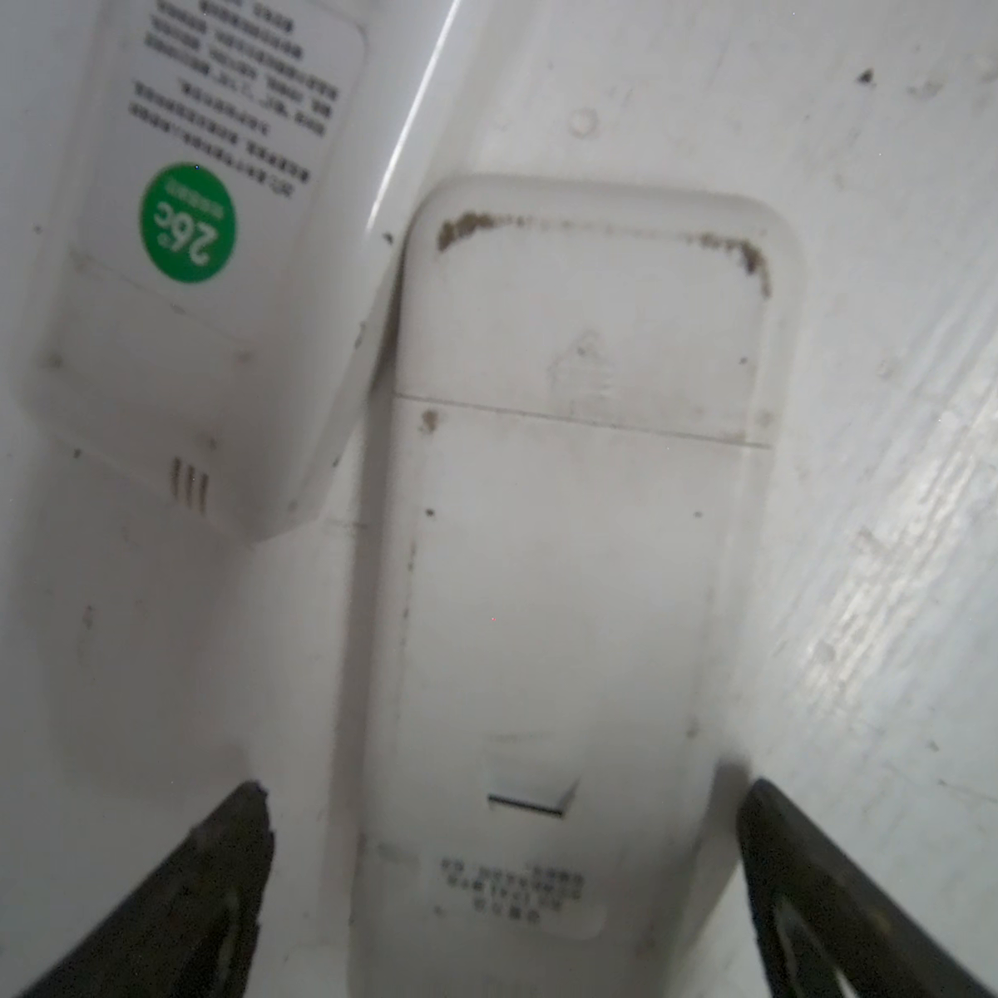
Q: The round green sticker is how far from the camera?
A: 7.9 centimeters
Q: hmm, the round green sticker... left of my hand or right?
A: left
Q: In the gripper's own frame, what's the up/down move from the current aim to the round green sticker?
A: 8.4 centimeters up
